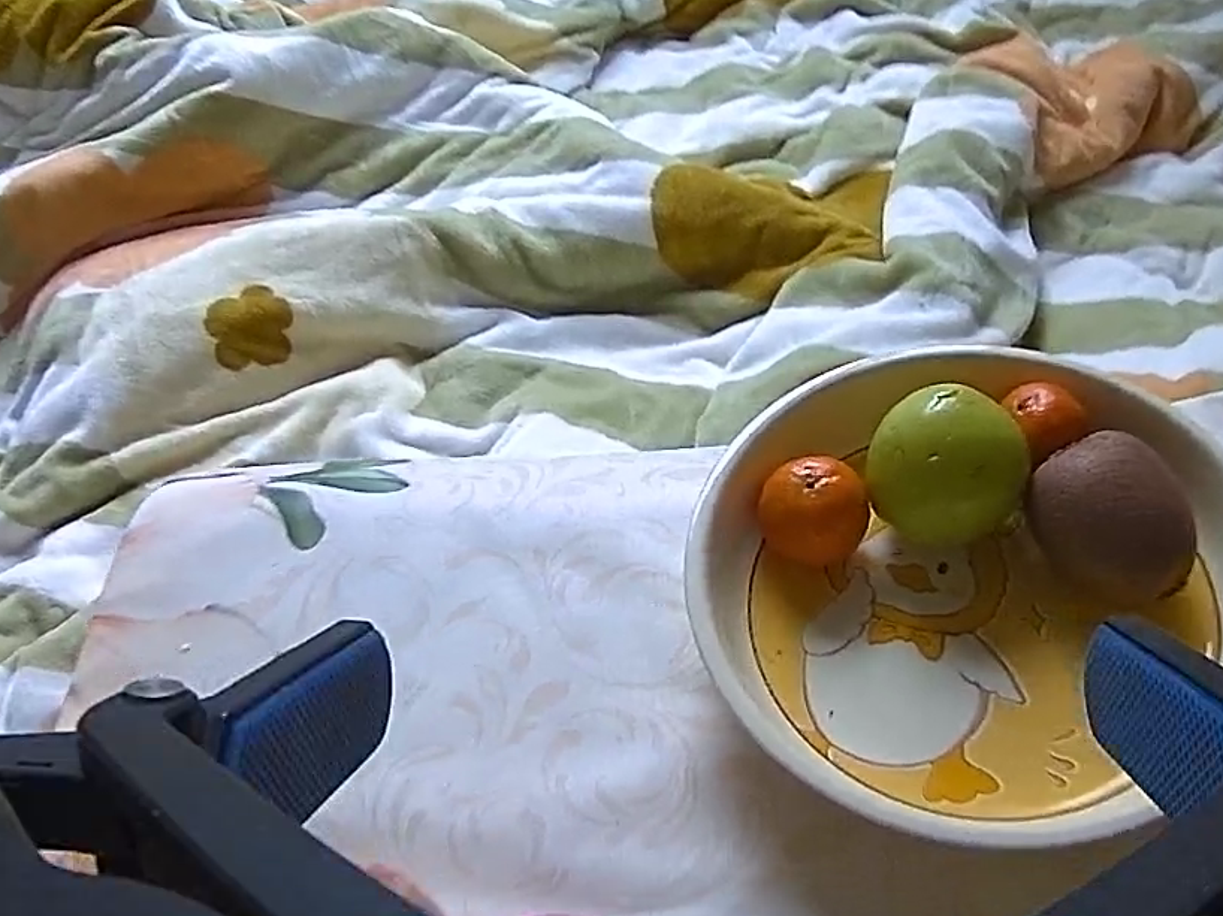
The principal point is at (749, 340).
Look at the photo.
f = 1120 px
I need the 3D location of the green apple in the camera's coordinate frame (x right, y down, z forward). What is it in metres?
(0.066, 0.025, 0.345)
